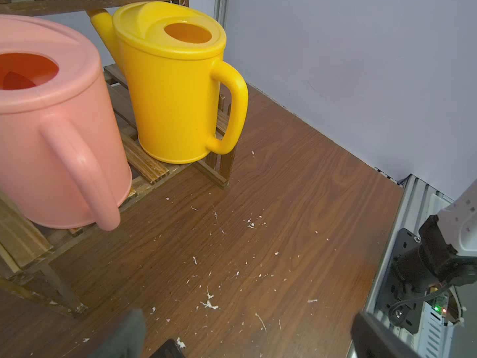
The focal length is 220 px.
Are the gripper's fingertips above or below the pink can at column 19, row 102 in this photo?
Below.
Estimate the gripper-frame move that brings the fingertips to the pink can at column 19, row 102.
12 cm left, then 7 cm up, then 6 cm forward.
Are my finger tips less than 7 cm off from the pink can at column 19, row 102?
No.
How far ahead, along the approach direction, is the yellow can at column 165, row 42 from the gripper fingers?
Around 15 cm.
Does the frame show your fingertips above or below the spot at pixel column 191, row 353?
Above.
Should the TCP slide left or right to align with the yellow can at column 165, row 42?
Left.
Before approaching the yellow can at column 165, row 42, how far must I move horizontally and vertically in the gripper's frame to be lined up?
7 cm left, then 11 cm up.
